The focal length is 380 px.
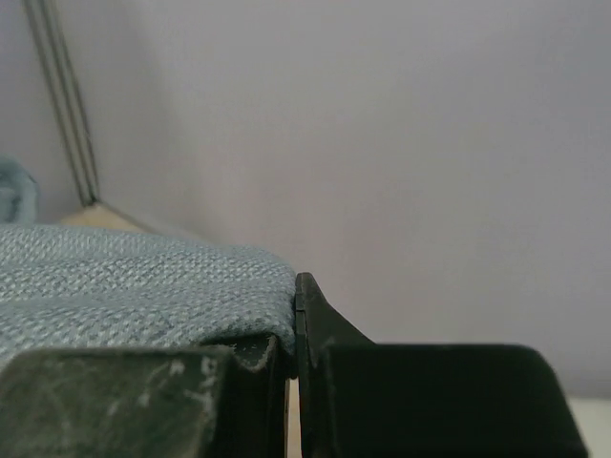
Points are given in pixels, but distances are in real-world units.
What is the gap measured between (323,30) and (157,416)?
423 millimetres

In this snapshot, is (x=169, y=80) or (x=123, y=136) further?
(x=123, y=136)

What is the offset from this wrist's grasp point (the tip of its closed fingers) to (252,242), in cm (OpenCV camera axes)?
(-8.1, -0.3, 45.1)

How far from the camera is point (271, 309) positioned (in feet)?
0.317

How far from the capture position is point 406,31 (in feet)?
1.139

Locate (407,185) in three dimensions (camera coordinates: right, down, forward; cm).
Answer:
(11.3, -5.2, 41.6)

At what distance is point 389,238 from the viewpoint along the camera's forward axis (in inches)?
18.14

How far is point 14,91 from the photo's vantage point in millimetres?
601

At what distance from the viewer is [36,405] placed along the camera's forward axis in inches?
1.21

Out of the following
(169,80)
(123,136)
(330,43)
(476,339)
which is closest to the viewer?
(330,43)

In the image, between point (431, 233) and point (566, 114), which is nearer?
point (566, 114)

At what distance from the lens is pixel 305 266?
0.560m

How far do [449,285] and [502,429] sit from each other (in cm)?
44.6

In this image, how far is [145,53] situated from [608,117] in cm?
55.8

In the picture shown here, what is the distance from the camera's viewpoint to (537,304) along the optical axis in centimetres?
39.9

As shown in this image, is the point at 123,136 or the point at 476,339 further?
the point at 123,136

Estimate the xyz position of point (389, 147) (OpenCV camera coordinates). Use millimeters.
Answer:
(92, -93, 408)

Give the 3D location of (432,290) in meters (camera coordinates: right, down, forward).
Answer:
(0.158, 0.072, 0.461)

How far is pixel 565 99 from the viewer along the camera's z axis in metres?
0.308

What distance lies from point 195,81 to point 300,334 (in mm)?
504

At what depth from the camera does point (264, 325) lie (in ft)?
0.296

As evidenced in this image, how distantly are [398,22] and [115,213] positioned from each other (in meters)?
0.617

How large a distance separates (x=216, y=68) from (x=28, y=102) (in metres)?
0.379

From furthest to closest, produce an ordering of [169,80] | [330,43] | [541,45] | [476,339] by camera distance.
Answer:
1. [169,80]
2. [476,339]
3. [330,43]
4. [541,45]

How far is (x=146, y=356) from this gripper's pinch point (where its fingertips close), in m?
0.116

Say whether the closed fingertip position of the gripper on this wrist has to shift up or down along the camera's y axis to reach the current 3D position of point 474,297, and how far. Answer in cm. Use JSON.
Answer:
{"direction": "down", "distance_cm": 5.6}

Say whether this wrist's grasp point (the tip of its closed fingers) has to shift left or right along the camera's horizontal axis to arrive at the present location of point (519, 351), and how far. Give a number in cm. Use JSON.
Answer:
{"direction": "right", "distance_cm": 2.4}
